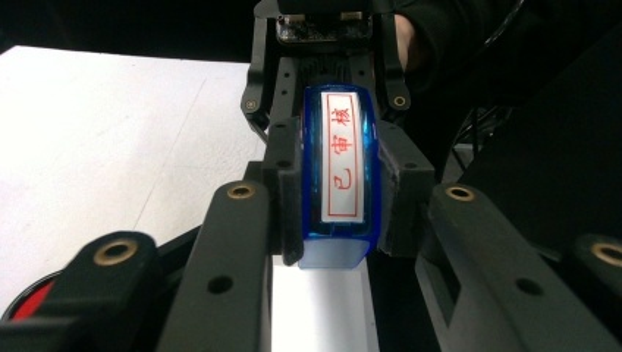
* **the stamp near (341, 165) depth value:** 10.1 cm
* **3D distance between the spot at pixel (304, 213) and the stamp near (341, 165):** 1.9 cm
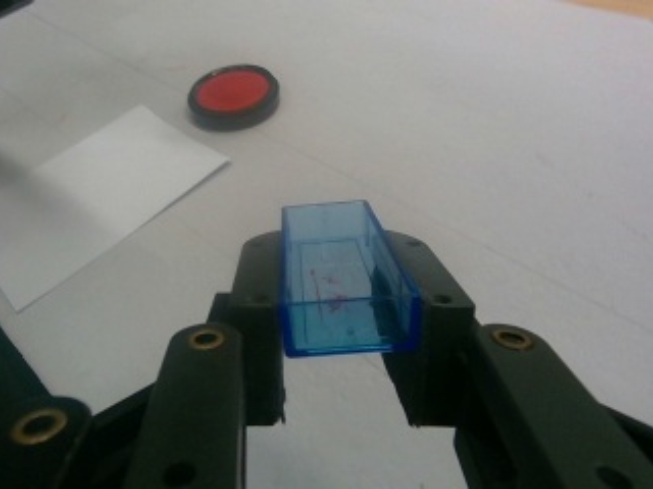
* **the spot at pixel (207, 243) depth value:** 25.0 cm
* **3D distance between the spot at pixel (31, 45) and the spot at pixel (598, 310):** 51.8 cm
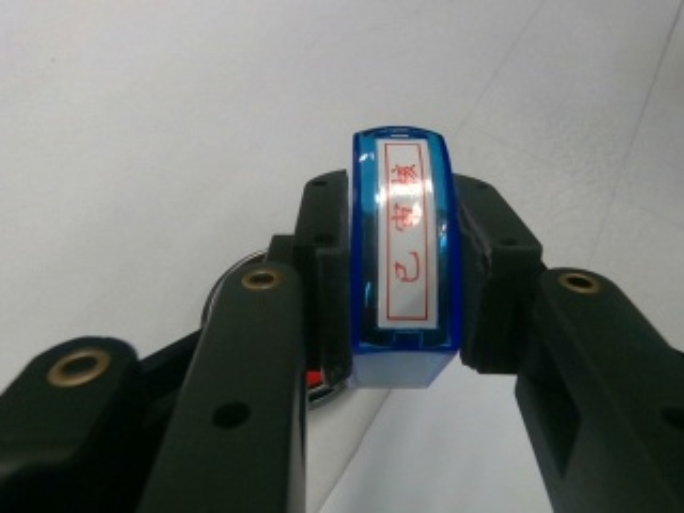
* **the stamp near (405, 257) depth value:** 9.6 cm
* **3D distance between the spot at pixel (402, 35) and the stamp near (405, 257):** 25.5 cm
